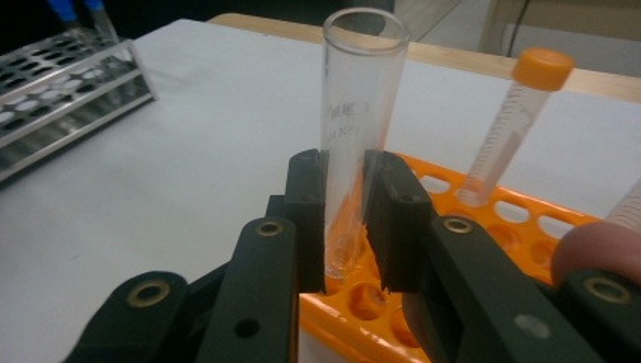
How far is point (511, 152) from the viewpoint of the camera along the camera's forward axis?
0.164m

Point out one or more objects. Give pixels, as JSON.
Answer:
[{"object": "orange rack", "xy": [483, 220]}, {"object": "clear uncapped tube", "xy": [356, 114]}]

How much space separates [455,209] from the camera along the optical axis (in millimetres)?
188

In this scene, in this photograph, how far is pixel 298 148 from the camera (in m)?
0.313

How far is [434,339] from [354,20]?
0.231 ft

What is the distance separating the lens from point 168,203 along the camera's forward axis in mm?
276

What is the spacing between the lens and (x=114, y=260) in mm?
240

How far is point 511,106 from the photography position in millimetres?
152

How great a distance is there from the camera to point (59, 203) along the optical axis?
286 millimetres

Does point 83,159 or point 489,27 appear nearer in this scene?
point 83,159

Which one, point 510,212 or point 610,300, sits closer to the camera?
point 610,300

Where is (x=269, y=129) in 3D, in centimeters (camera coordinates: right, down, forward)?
(-5.2, -5.4, 33.9)

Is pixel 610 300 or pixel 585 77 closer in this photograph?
pixel 610 300

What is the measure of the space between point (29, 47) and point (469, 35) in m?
2.261

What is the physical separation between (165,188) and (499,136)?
0.260 meters

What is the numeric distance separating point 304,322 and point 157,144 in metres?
0.252

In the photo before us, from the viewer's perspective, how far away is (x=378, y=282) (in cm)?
15.9

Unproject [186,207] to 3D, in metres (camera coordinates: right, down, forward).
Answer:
(-0.110, 0.022, 0.271)
